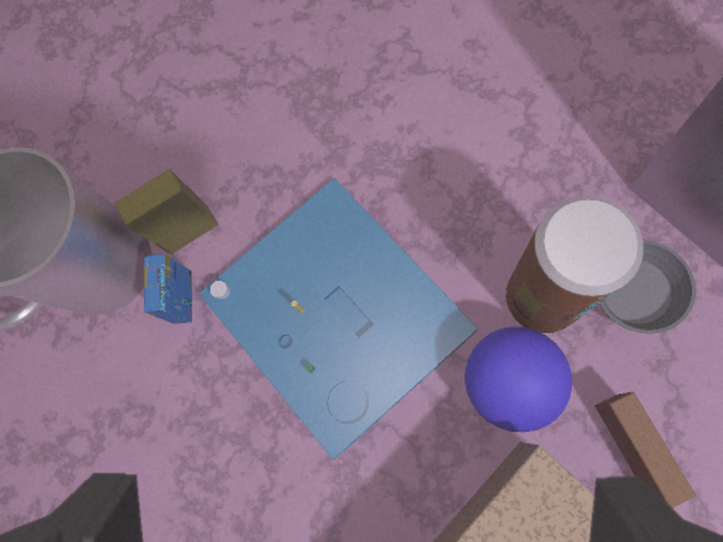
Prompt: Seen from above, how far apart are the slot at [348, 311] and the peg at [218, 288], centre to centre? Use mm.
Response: 97 mm

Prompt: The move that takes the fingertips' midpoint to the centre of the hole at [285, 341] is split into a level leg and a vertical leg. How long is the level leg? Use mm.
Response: 119 mm

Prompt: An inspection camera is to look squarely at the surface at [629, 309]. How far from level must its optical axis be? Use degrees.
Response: 90 deg

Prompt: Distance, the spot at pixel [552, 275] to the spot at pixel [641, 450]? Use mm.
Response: 143 mm

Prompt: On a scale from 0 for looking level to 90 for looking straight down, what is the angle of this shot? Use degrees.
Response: 74 deg

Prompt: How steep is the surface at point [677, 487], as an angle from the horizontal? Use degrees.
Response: 0 deg

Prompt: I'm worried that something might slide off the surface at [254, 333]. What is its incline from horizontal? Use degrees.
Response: 0 deg

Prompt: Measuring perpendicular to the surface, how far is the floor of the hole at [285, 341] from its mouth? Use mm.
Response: 5 mm

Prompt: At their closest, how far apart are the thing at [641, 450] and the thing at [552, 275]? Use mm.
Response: 54 mm

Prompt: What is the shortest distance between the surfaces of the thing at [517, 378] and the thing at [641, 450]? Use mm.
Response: 24 mm

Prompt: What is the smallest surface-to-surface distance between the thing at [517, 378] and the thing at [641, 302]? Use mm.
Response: 43 mm

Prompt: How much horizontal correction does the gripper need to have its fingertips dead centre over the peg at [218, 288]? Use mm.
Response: 182 mm

